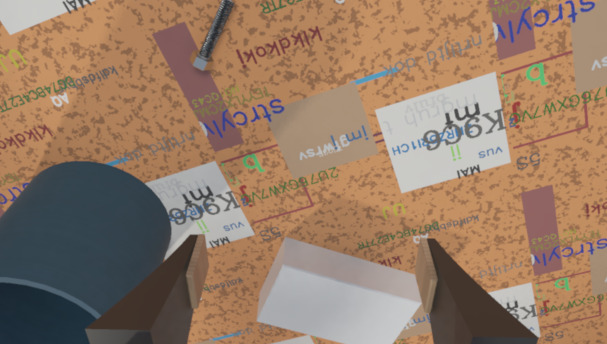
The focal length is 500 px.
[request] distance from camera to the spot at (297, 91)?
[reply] 25.5 cm, roughly.
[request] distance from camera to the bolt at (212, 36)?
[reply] 23.2 cm, roughly.
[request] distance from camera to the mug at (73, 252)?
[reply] 22.4 cm, roughly.
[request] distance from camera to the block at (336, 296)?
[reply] 29.8 cm, roughly.
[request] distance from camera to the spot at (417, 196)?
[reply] 28.9 cm, roughly.
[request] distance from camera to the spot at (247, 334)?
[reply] 35.6 cm, roughly.
